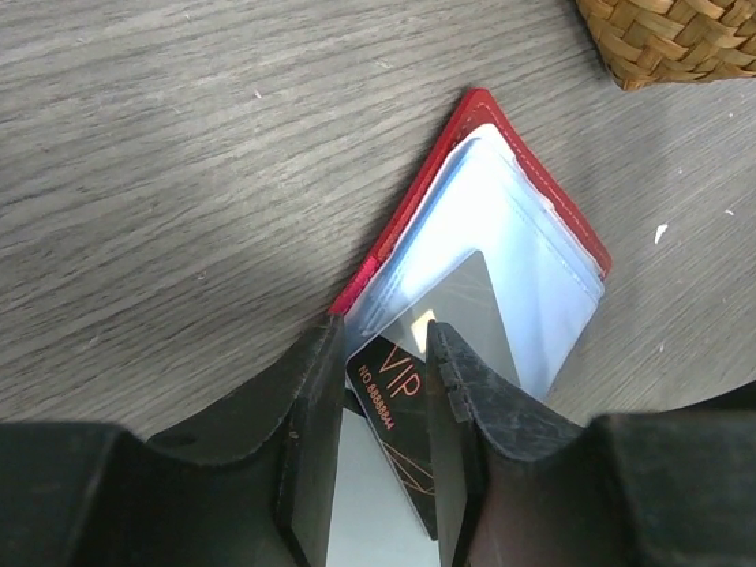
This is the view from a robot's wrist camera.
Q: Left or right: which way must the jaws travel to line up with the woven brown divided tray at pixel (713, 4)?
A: right
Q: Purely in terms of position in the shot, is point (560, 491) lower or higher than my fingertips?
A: lower
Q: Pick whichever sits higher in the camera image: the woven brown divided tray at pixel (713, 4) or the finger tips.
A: the woven brown divided tray at pixel (713, 4)
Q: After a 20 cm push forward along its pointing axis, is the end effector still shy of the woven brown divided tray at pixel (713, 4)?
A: nope
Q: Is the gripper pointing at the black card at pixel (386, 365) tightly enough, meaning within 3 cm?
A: yep
